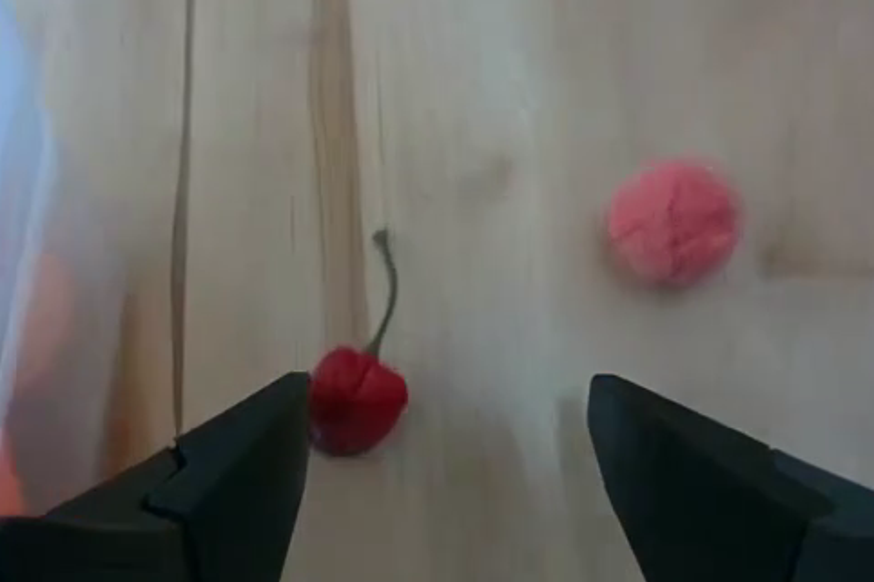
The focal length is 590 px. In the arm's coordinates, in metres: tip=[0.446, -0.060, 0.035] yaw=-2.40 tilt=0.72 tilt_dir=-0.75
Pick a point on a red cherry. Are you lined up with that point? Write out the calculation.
Red cherry: pixel (356, 399)
Where the gripper would land, going straight down: (451, 421)
Offset right in the image ≈ -0.020 m
Offset up in the image ≈ 0.002 m
Image right, in the arm's axes = (cos(yaw), sin(yaw)) = (cos(-2.40), sin(-2.40)) = (-0.737, -0.675)
Image up, in the arm's axes = (-sin(yaw), cos(yaw)) = (0.675, -0.737)
Move = offset right × image right + offset up × image up = -0.020 × (-0.737, -0.675) + 0.002 × (0.675, -0.737) = (0.016, 0.012) m
Goal = tip + move = (0.446, -0.060) + (0.016, 0.012) = (0.462, -0.048) m
Length of the move = √(0.016² + 0.012²) = 0.02000 m
Lined up (within 0.02 m)? 0.02000 ≥ 0.02, so no
